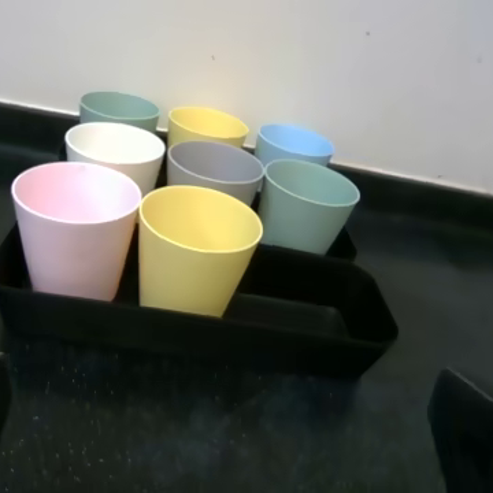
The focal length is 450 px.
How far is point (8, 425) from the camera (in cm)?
22.9
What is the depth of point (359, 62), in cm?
44.0
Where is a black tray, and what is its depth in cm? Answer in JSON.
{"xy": [326, 321], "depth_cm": 34.4}
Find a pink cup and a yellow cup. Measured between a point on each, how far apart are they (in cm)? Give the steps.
Pink cup: pixel (77, 197), depth ≈ 30.2 cm
Yellow cup: pixel (199, 225), depth ≈ 30.0 cm
Offset in the image plane ≈ 8.5 cm
Depth offset = 30.2 - 30.0 = 0.2 cm
Straight-line distance = √(offset in the image plane² + depth offset²) = √(8.5² + 0.2²) = 8.5 cm
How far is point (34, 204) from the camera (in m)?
0.283
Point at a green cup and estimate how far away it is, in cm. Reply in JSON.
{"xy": [293, 178], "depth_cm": 37.7}
